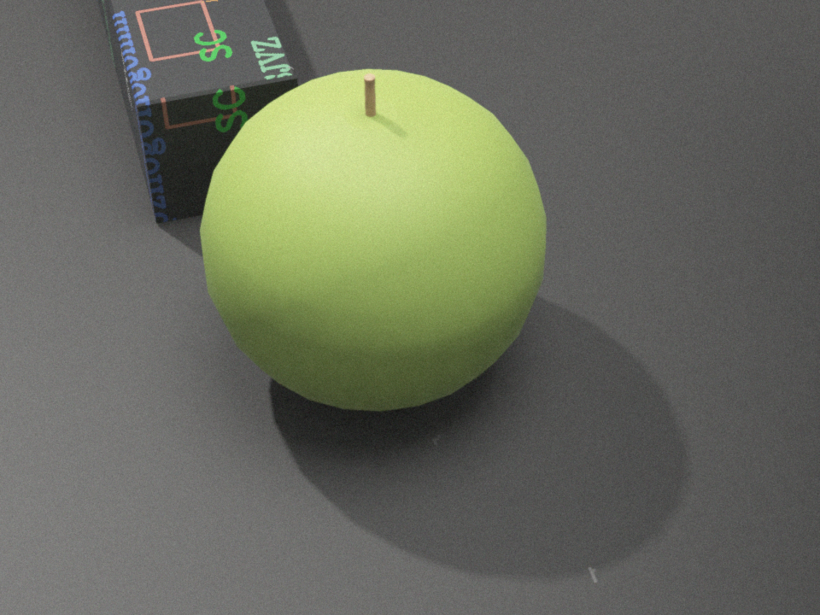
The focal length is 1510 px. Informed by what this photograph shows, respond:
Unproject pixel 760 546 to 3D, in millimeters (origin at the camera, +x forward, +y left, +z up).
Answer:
(351, -81, -55)

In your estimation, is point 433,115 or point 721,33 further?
point 721,33

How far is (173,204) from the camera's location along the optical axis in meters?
0.43

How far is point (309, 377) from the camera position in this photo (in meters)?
0.35

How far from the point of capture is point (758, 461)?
14.54 inches

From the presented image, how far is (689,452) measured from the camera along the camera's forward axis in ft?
1.22

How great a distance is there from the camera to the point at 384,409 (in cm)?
36.1

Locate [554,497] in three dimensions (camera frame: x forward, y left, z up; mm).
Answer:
(362, -35, -45)

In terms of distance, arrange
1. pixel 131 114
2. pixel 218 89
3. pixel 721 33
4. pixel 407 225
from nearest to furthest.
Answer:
pixel 407 225, pixel 218 89, pixel 131 114, pixel 721 33

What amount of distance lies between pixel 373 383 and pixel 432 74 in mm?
165

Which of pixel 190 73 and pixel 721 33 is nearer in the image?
pixel 190 73

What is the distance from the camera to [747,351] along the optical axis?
39.5 centimetres

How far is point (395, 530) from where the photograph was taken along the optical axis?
0.35m

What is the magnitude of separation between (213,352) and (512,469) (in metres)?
0.09

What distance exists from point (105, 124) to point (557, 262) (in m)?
0.15

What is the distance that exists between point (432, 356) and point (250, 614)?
7.1 cm

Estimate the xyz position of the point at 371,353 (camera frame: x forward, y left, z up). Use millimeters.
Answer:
(337, 8, -10)

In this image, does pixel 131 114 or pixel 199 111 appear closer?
pixel 199 111

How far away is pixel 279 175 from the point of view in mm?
336

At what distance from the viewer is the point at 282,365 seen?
13.70 inches

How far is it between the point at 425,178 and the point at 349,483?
80mm

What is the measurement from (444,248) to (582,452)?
0.236 ft

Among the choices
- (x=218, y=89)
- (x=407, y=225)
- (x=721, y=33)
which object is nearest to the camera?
(x=407, y=225)
